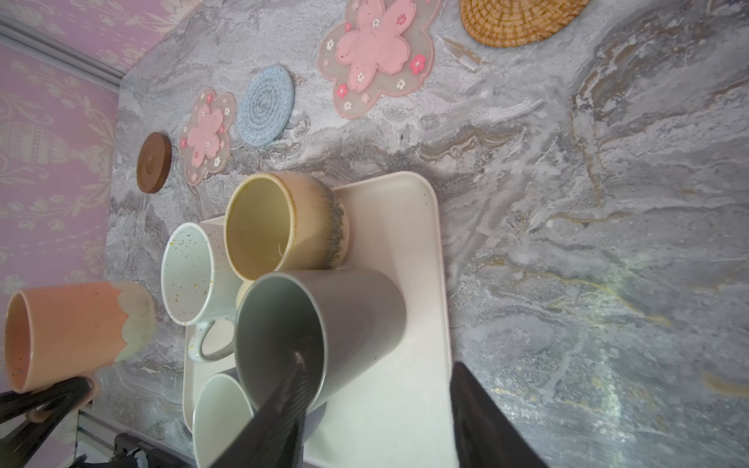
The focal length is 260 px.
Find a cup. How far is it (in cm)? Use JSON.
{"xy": [274, 229], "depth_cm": 26.3}
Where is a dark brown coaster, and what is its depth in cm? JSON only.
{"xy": [154, 160], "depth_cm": 49.6}
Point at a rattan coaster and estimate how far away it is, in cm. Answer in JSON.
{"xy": [503, 23], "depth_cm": 22.1}
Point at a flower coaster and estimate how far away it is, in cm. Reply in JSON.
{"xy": [375, 57], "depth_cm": 28.4}
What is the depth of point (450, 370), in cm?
20.9
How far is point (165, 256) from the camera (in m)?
0.27
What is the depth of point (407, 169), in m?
0.26
